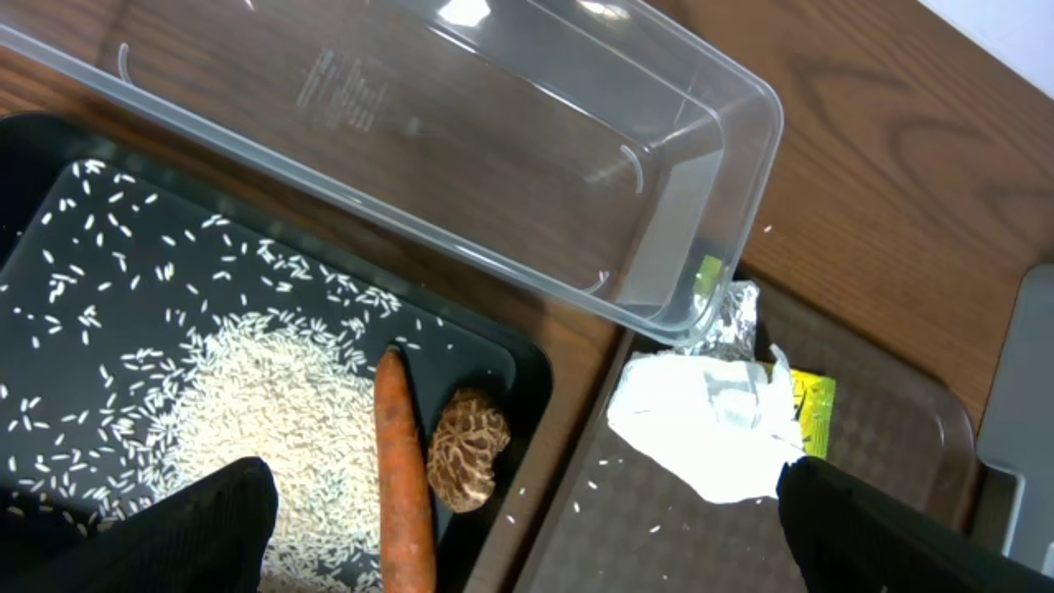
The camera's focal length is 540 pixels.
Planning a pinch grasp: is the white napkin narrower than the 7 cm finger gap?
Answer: Nope
